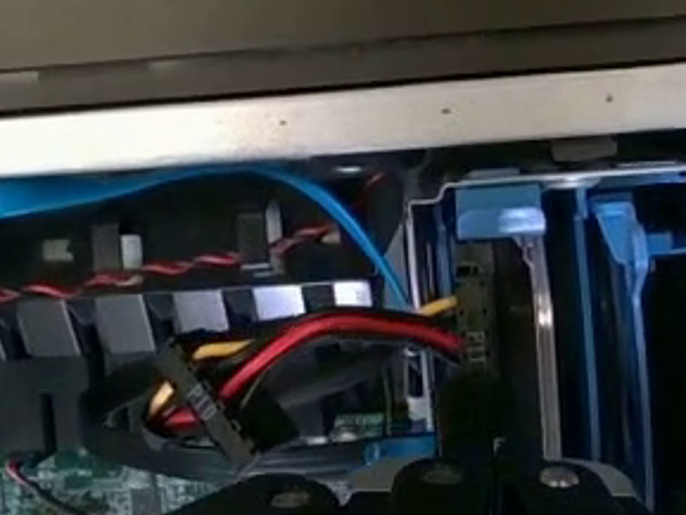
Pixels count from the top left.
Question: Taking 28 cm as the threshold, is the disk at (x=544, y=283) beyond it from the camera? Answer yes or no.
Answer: No

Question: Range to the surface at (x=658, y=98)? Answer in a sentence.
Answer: The z-distance from the camera to the surface at (x=658, y=98) is 15.3 cm.

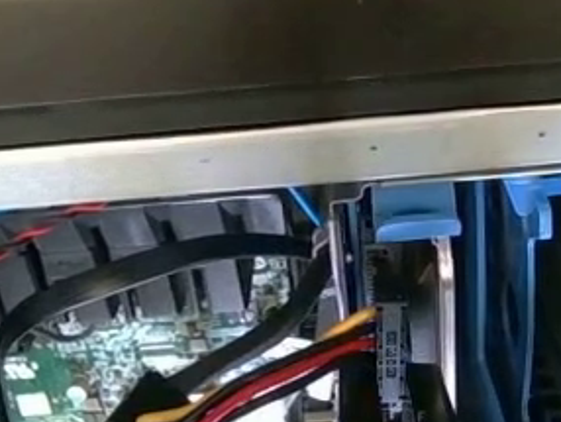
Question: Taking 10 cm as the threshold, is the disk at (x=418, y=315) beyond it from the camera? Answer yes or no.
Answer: Yes

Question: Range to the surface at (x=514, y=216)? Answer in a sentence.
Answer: The z-distance from the camera to the surface at (x=514, y=216) is 18.8 cm.

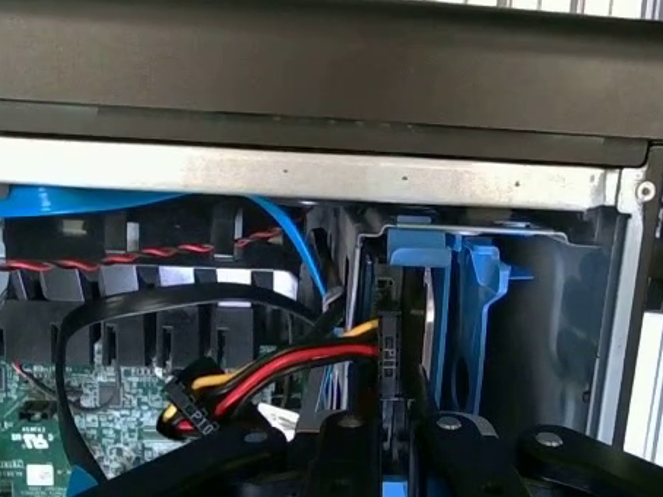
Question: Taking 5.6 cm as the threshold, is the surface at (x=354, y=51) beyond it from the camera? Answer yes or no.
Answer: Yes

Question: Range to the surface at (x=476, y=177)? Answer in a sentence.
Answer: The z-distance from the camera to the surface at (x=476, y=177) is 13.7 cm.

